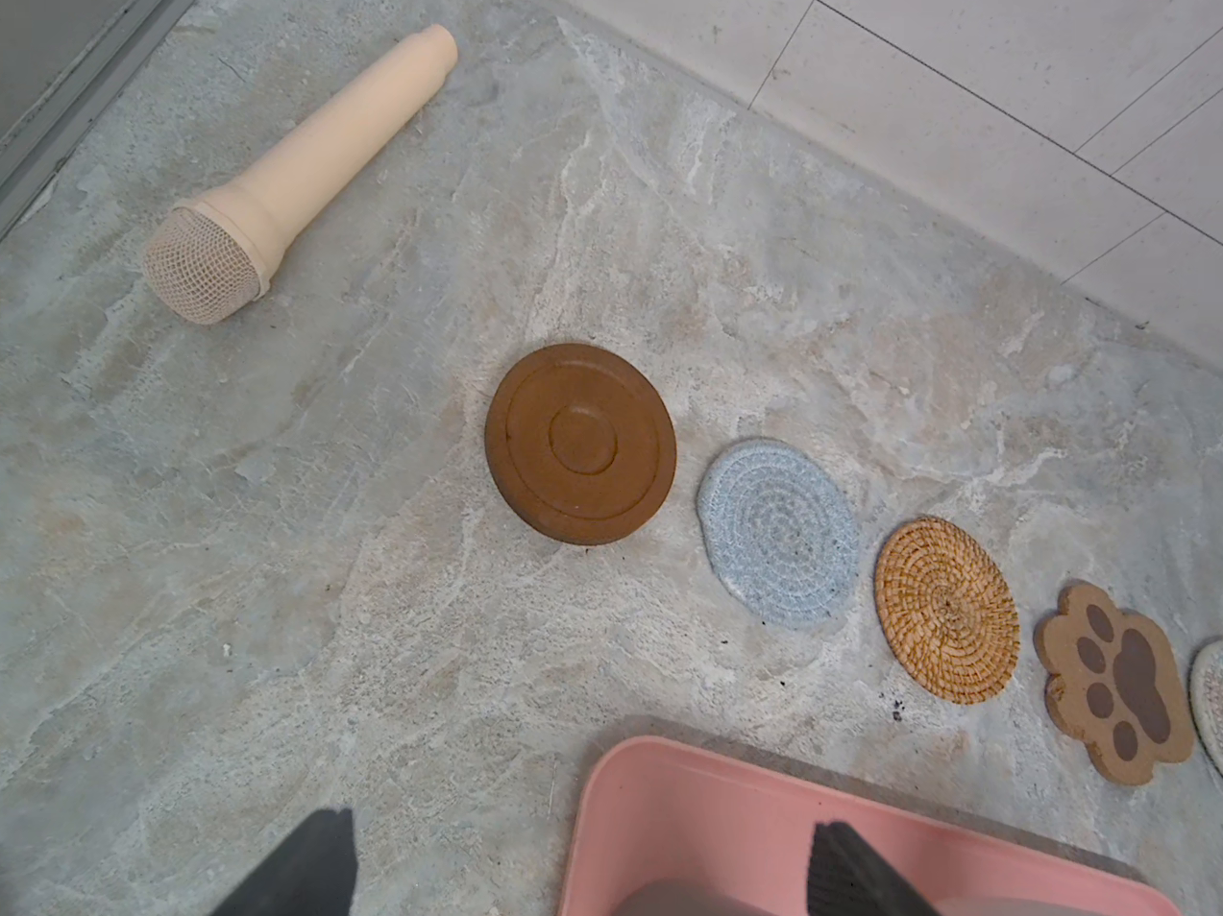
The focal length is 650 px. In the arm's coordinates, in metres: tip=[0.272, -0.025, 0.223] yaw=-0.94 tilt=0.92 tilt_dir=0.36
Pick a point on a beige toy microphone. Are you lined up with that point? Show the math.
Beige toy microphone: pixel (220, 245)
Where the gripper would land if it went straight down: (429, 782)
Offset right in the picture ≈ -0.115 m
Offset up in the picture ≈ 0.208 m
Picture right, in the arm's axes = (cos(yaw), sin(yaw)) = (cos(-0.94), sin(-0.94)) = (0.590, -0.808)
Picture up, in the arm's axes = (-sin(yaw), cos(yaw)) = (0.808, 0.590)
Move = offset right · picture right + offset up · picture up = -0.115 · (0.590, -0.808) + 0.208 · (0.808, 0.590) = (0.100, 0.216) m
Goal = tip + move = (0.272, -0.025) + (0.100, 0.216) = (0.372, 0.191) m
Length of the move = √(0.100² + 0.216²) = 0.238 m
Lined up (within 0.02 m)? 0.238 ≥ 0.02, so no
